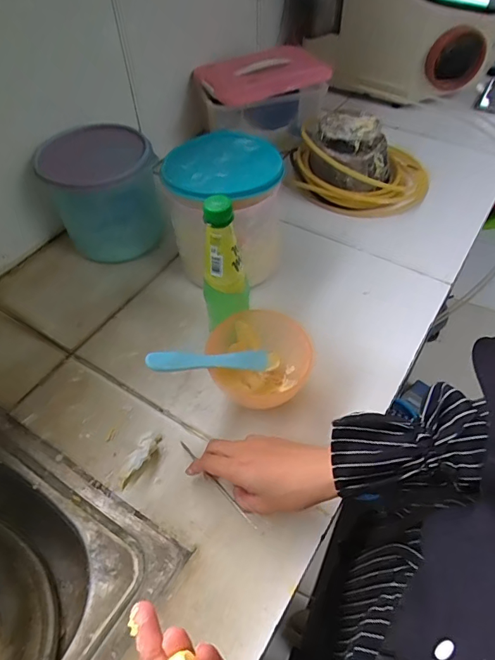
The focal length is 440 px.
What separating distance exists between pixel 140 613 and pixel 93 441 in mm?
312

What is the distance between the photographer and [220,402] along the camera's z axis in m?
0.544

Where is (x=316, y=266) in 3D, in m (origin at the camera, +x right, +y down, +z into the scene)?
(0.112, -0.103, 0.715)

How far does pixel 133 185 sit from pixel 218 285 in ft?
0.799

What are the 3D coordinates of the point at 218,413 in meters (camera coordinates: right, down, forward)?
(-0.035, 0.102, 0.538)

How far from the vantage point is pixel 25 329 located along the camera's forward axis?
0.635 meters

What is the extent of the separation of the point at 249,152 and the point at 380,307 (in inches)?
12.13

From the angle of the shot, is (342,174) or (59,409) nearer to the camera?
(59,409)

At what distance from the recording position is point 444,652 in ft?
0.795

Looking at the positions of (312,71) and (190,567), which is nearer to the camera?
(190,567)

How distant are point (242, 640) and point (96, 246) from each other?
0.553 metres

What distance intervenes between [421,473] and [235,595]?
217 millimetres

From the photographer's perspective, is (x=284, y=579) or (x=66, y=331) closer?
(x=284, y=579)

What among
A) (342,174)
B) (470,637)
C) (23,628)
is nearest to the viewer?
(470,637)

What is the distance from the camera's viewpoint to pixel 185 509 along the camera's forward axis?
47.2 centimetres

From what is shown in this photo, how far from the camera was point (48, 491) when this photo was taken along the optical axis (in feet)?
1.633

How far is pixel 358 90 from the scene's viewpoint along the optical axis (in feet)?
3.238

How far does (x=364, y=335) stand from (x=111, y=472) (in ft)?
1.396

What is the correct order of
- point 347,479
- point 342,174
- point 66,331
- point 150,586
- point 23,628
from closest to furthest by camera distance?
point 347,479, point 150,586, point 23,628, point 66,331, point 342,174

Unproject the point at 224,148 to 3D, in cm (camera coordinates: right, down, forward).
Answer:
(-3.3, -26.0, 63.3)

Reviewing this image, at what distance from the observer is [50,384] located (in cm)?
57.7

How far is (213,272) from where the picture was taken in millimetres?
493

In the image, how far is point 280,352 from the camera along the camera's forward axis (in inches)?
21.66
